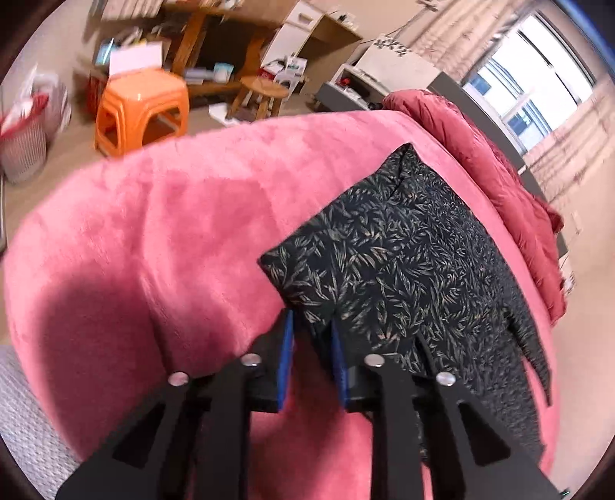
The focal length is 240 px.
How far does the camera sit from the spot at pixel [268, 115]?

999 millimeters

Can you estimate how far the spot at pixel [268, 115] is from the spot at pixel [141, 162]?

1103 millimeters

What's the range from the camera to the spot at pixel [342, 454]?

88 millimeters

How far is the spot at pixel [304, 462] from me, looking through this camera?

77 millimeters

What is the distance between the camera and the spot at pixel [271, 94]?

834 millimeters

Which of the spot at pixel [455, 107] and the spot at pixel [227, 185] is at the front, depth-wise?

the spot at pixel [227, 185]

